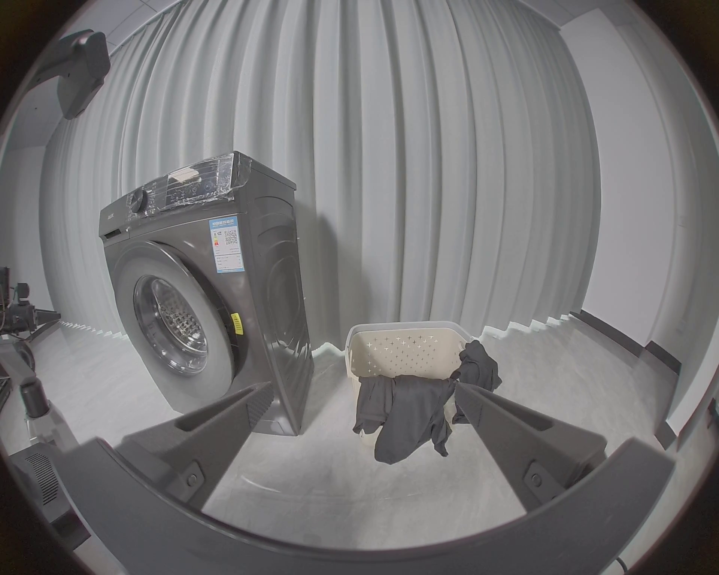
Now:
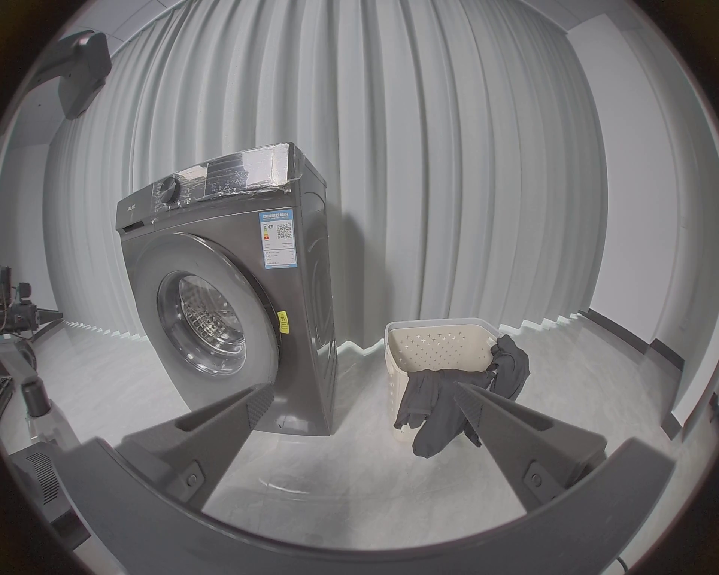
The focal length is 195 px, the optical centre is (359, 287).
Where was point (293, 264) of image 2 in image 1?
[241, 268]
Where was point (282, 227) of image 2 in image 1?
[229, 233]
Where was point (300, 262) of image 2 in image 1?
[249, 267]
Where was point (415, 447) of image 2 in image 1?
[376, 453]
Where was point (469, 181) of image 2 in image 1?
[448, 179]
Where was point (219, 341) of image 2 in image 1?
[190, 340]
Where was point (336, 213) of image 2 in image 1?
[310, 215]
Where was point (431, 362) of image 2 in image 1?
[402, 366]
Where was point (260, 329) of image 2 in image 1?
[215, 330]
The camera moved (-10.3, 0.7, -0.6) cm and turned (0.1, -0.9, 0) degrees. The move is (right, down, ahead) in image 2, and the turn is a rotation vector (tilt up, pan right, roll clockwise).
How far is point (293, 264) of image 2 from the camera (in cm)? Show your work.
In image 1: (241, 268)
Lens distortion: too large to triangulate
Depth ≈ 36.0 cm
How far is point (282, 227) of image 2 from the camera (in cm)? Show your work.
In image 1: (229, 233)
Lens distortion: too large to triangulate
Depth ≈ 33.5 cm
